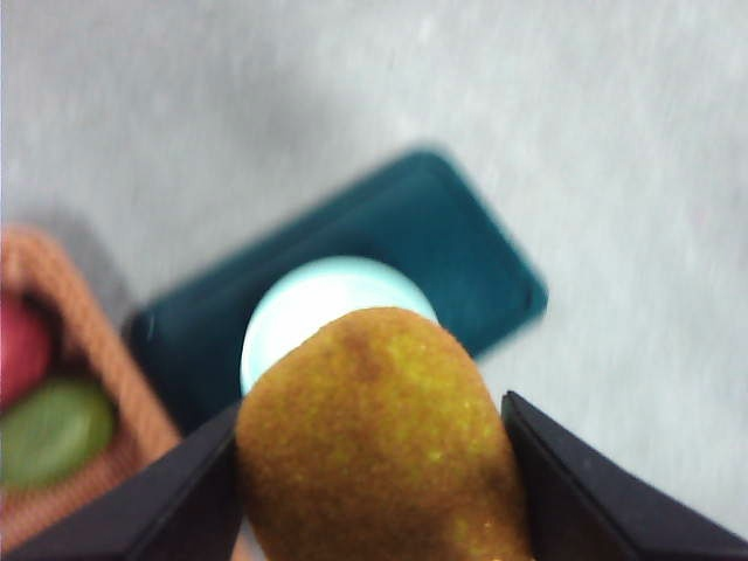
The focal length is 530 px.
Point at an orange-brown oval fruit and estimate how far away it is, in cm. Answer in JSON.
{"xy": [380, 449], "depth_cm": 9.2}
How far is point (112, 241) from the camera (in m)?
0.384
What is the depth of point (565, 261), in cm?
40.9
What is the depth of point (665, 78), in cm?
45.0
